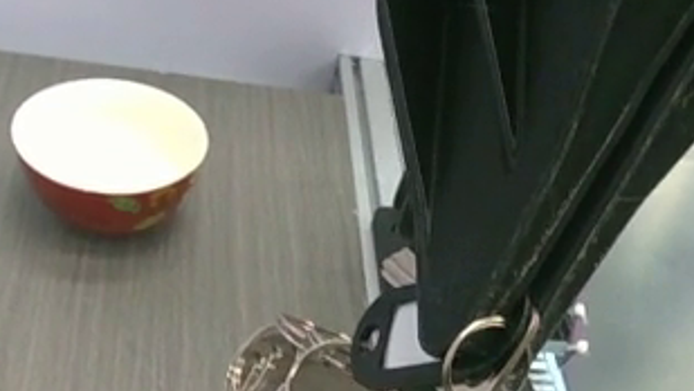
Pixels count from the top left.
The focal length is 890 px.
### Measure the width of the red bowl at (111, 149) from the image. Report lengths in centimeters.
11.7 centimeters

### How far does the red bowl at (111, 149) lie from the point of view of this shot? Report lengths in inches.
23.0 inches

